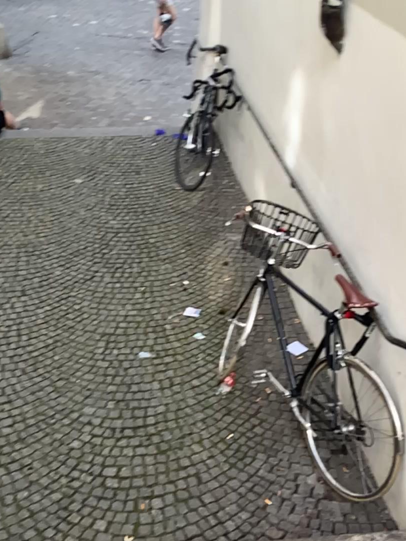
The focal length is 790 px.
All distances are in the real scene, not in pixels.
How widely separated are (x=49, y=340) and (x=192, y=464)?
1.37 m

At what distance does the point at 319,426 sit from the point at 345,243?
100cm

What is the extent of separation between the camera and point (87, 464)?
3897 mm

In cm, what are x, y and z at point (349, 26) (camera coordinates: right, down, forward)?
(74, -124, 401)

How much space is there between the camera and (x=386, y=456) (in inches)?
140

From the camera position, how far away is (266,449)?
4.01 metres

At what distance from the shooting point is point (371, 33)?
367 centimetres

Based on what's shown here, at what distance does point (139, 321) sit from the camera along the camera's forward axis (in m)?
5.00

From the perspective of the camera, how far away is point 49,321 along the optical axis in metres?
4.99

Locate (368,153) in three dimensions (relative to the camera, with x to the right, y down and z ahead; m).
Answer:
(0.80, -0.57, 3.83)

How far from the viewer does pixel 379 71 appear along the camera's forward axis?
360 centimetres

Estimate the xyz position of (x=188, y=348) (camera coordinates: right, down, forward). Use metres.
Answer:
(-0.09, 0.47, 4.75)

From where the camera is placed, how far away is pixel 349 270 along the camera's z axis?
424cm

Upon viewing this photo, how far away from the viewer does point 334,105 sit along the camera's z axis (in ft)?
14.3
